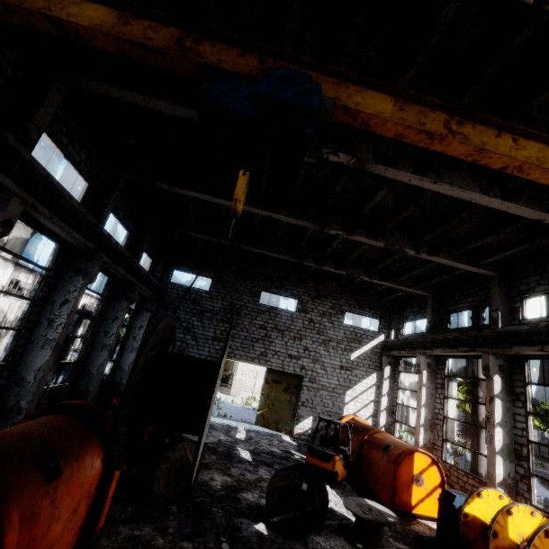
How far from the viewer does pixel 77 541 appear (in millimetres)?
5643

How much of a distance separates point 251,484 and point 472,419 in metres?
11.4

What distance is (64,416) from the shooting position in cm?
609

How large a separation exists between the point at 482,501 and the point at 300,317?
13778 mm

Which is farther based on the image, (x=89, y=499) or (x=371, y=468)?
(x=371, y=468)

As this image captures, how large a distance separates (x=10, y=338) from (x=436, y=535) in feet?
48.2

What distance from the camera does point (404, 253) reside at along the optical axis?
14.1m

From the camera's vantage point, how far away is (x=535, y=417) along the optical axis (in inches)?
1792

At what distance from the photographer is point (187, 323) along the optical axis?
19525mm

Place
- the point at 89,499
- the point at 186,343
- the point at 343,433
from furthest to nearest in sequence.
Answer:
1. the point at 186,343
2. the point at 343,433
3. the point at 89,499

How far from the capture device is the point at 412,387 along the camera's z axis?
125 feet

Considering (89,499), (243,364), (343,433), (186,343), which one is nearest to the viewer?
(89,499)

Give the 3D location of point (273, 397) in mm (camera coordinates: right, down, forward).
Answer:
(-87, 8579, 20139)

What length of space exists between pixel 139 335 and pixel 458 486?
61.5ft

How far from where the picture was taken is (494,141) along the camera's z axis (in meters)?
4.91

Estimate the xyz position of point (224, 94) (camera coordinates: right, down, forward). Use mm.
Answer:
(-690, -2497, 3988)

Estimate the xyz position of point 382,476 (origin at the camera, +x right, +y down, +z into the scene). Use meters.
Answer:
(4.28, 8.04, 11.42)

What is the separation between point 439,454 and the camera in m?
14.5

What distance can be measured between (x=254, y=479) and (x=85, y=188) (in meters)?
12.5

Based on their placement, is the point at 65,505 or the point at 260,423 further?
the point at 260,423

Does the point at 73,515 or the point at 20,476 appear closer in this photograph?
the point at 20,476

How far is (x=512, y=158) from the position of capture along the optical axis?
4.70 meters

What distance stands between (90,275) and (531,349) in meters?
16.2
